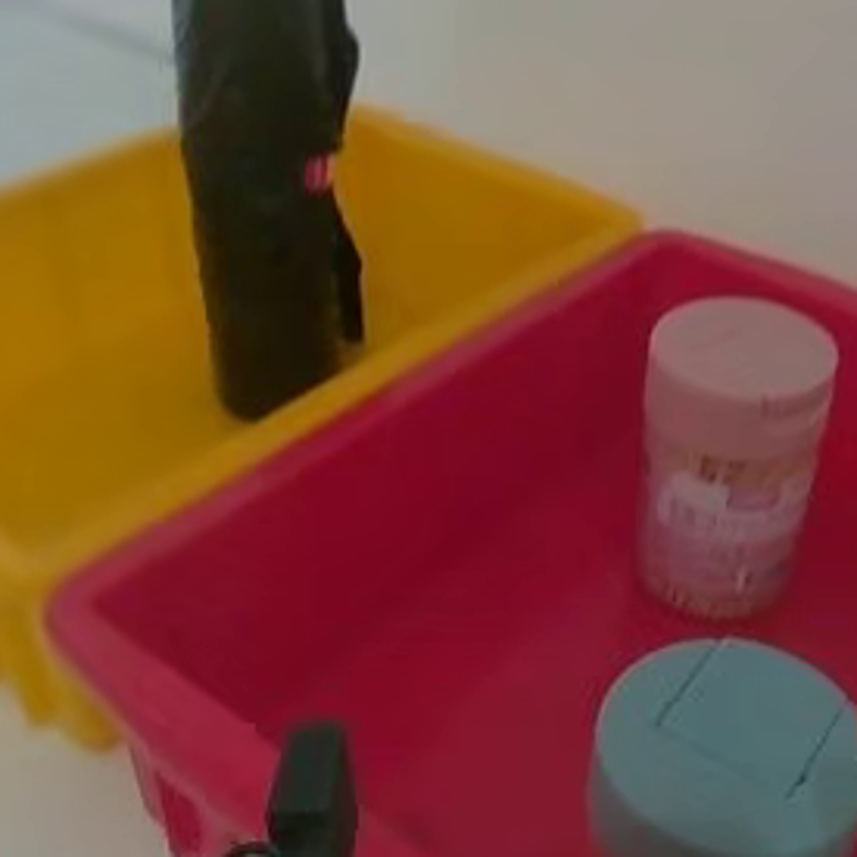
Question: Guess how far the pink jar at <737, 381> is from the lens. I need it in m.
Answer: 0.308 m

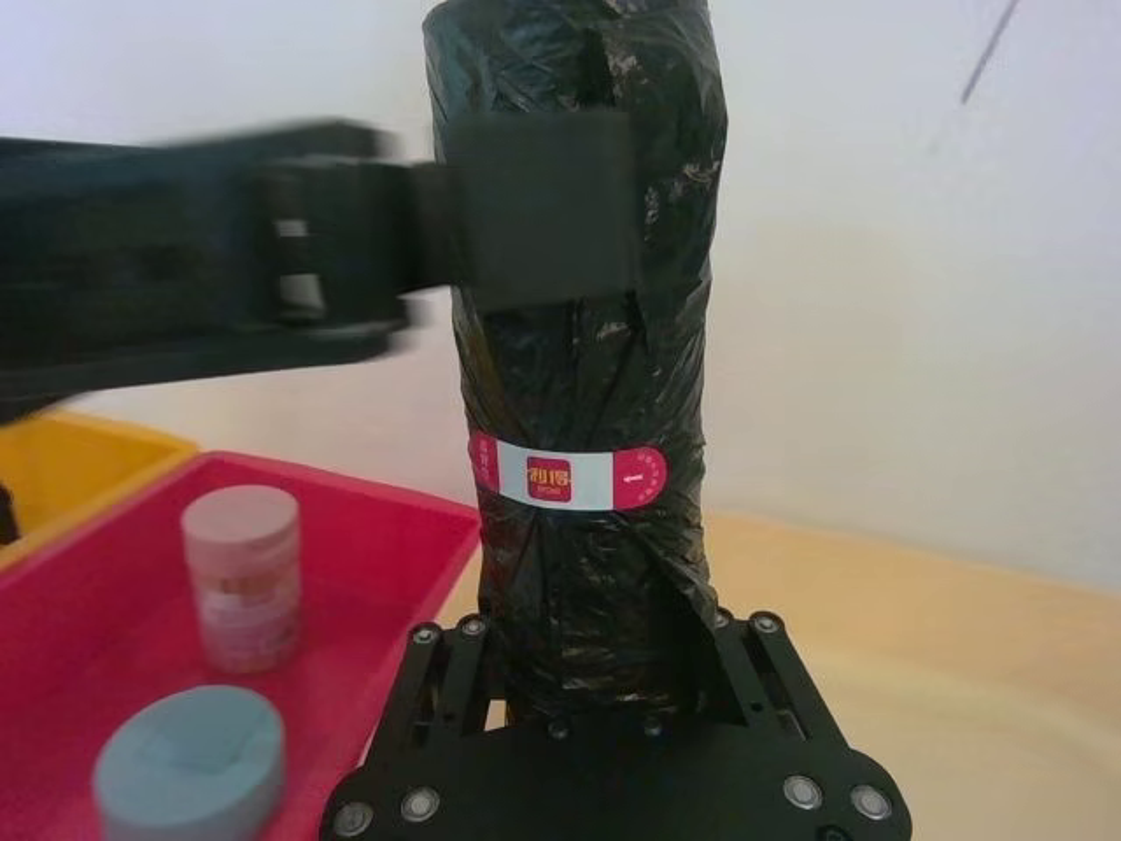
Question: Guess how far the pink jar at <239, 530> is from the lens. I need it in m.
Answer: 0.308 m

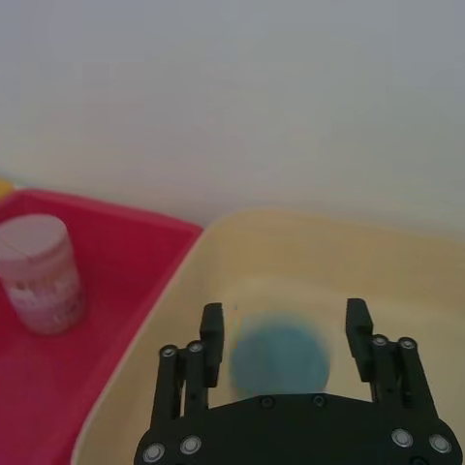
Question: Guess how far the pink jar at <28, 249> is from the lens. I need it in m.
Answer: 0.248 m

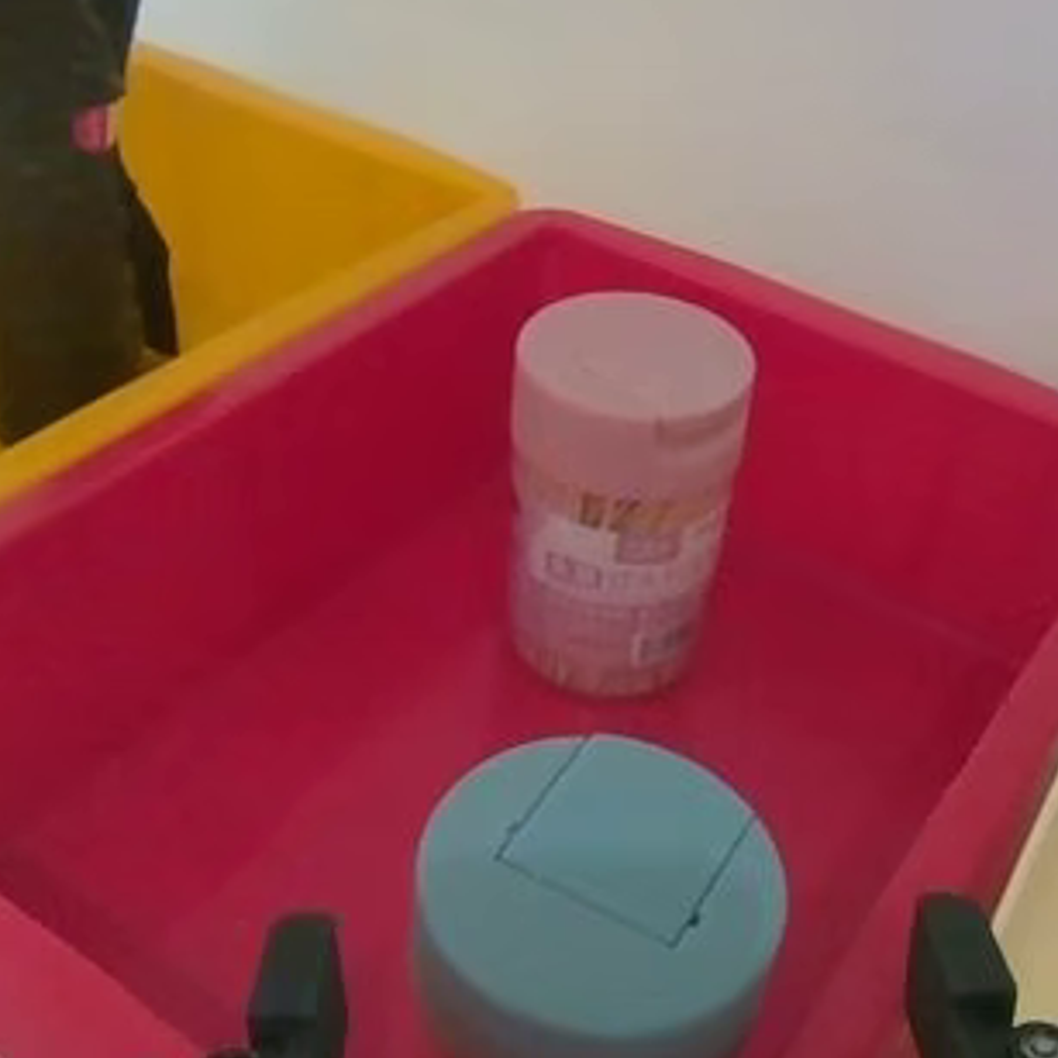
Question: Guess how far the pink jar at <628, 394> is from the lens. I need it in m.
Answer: 0.265 m

